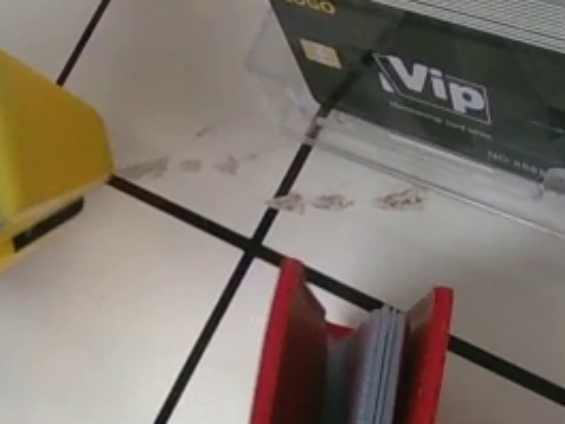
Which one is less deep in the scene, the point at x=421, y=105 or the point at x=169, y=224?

The point at x=421, y=105.

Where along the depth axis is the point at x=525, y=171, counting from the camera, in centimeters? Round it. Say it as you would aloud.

Twenty-one centimetres.

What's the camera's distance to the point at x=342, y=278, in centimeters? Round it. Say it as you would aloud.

Twenty-three centimetres.

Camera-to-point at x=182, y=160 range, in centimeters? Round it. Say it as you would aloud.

Twenty-six centimetres.

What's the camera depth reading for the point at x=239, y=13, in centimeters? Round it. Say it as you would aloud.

Twenty-seven centimetres.

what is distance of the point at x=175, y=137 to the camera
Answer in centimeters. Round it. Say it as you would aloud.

Twenty-seven centimetres.

